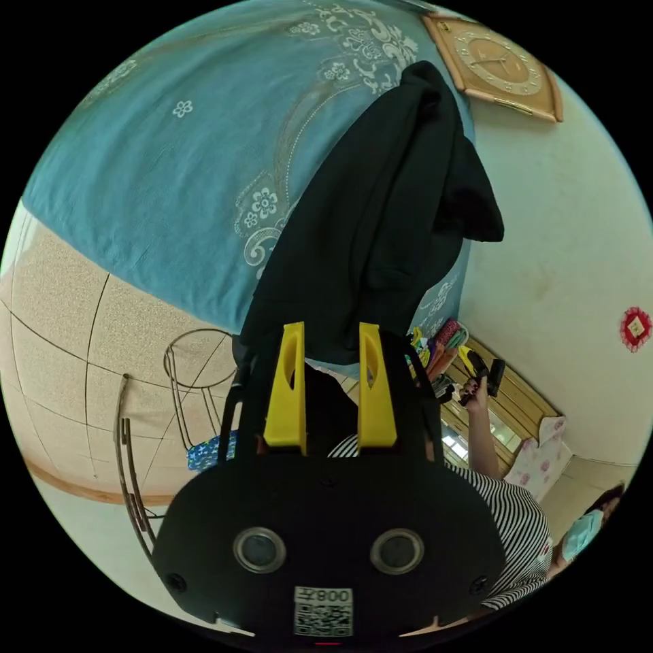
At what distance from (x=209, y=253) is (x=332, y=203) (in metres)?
0.159

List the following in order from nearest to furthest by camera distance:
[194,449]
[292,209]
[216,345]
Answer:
[292,209] → [194,449] → [216,345]

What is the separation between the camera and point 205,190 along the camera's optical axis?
0.476 feet

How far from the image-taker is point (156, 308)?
58.2cm

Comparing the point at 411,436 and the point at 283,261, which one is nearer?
the point at 411,436

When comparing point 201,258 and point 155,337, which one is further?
point 155,337

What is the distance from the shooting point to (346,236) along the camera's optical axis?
23.5 cm

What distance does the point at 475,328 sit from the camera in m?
1.347

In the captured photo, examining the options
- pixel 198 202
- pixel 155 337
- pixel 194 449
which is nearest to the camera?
pixel 198 202

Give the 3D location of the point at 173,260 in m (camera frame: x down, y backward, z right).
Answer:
(-0.082, -0.169, -0.177)

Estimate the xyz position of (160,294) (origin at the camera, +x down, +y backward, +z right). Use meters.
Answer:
(-0.048, -0.184, -0.212)

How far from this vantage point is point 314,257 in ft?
0.751

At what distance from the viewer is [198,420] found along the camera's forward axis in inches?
41.40

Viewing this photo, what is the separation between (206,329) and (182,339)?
0.411ft

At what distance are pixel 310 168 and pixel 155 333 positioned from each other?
86.4 centimetres

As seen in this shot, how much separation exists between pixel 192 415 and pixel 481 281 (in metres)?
1.971

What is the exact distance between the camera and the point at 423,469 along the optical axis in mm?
47

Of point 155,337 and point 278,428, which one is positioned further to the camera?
point 155,337

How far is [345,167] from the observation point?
181 millimetres

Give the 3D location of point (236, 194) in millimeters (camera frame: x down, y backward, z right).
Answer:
(-155, -170, -104)

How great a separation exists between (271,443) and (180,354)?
0.979 m

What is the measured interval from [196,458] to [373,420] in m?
0.667

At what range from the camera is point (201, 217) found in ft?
0.529
